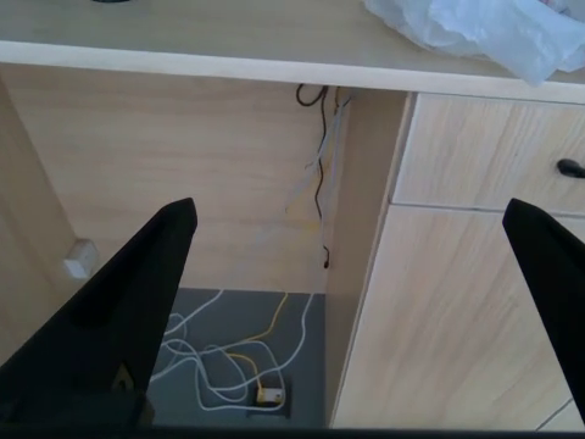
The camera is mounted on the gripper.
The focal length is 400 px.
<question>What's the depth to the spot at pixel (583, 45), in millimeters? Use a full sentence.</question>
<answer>Along the camera's viewing axis, the spot at pixel (583, 45) is 287 millimeters out.</answer>
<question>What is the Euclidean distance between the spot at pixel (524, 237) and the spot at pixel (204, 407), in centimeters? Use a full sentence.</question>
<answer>The distance separating the spot at pixel (524, 237) and the spot at pixel (204, 407) is roughly 113.2 centimeters.</answer>
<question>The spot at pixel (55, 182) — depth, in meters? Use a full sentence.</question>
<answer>From the lens, the spot at pixel (55, 182) is about 1.073 meters away.</answer>
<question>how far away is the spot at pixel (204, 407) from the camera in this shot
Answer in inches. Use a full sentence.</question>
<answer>In this image, the depth of the spot at pixel (204, 407) is roughly 42.4 inches.</answer>
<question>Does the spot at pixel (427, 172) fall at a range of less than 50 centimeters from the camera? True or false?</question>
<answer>True.</answer>
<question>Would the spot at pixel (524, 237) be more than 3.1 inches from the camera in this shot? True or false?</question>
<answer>True.</answer>
